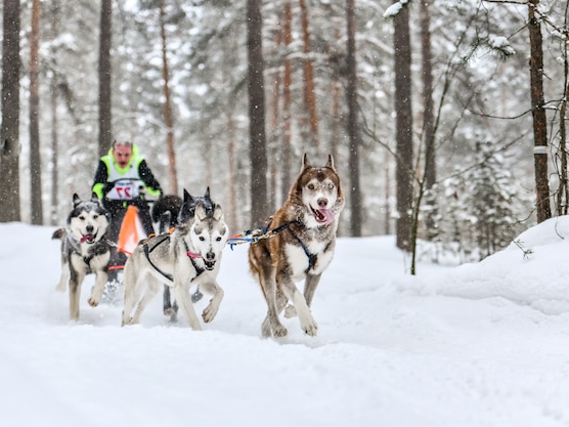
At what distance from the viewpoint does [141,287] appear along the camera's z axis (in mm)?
6132

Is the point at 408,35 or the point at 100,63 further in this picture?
the point at 100,63

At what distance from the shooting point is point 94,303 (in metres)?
6.22

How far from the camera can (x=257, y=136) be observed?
11.8 meters

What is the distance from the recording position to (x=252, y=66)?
38.4 feet

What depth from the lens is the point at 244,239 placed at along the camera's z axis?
536cm

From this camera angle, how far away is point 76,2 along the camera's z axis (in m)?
17.2

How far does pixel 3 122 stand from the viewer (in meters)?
12.6

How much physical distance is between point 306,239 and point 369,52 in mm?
16609

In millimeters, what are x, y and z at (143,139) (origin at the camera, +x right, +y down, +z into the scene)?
(-8387, -4393, 29268)

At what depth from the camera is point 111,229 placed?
7.52 meters

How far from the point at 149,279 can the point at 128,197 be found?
5.96 ft

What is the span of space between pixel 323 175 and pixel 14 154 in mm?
10479

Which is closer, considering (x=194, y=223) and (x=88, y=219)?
(x=194, y=223)

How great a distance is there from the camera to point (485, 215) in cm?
1057

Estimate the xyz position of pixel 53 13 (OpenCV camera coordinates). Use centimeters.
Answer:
(-763, -660, 1629)

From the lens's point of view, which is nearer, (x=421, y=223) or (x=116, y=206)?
(x=116, y=206)

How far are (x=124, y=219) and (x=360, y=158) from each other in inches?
639

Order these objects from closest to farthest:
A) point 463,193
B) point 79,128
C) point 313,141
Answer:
point 463,193 → point 313,141 → point 79,128

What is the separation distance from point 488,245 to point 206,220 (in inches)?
296

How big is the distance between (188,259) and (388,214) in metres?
25.3

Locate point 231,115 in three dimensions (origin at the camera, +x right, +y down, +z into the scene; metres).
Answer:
(-2.69, -5.02, 25.03)

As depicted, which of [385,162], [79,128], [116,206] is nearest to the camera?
[116,206]
